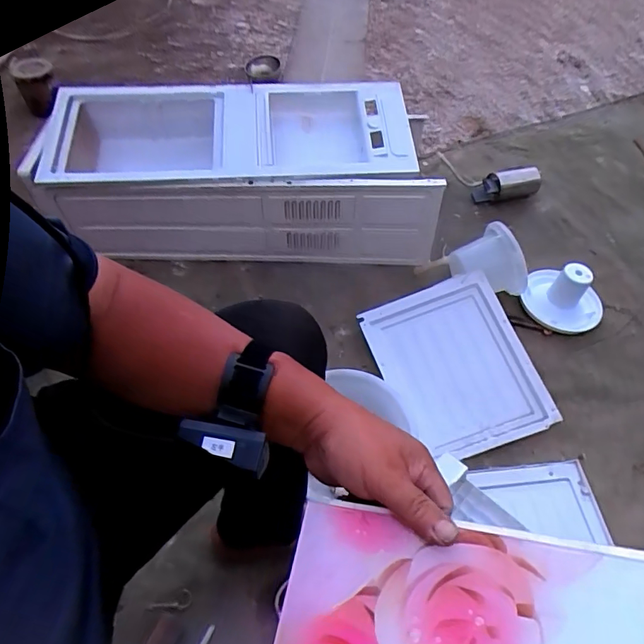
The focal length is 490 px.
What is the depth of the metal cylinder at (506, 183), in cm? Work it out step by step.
Endpoints: (471, 191), (541, 180)
Real span ≈ 20.3 cm
Span in the image = √((541 − 471)² + (191 − 180)²) = 71 px
Distance from the camera = focal length × real span ÷ span in the image = 490 × 20.3 ÷ 71 = 140.1 cm
